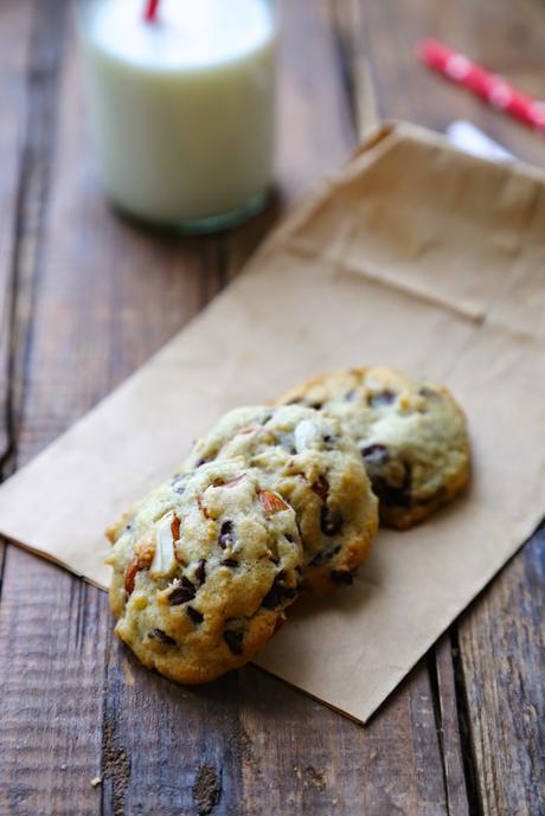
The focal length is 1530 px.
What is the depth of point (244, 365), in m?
0.585
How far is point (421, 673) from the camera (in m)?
0.485
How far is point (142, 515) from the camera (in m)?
0.488
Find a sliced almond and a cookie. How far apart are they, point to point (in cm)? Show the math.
Sliced almond: pixel (164, 548), depth ≈ 47.1 cm
Cookie: pixel (204, 571), depth ≈ 46.5 cm
Offset in the image plane ≈ 1.4 cm
Depth offset = 47.1 - 46.5 = 0.6 cm
Straight-line distance = √(offset in the image plane² + depth offset²) = √(1.4² + 0.6²) = 1.5 cm
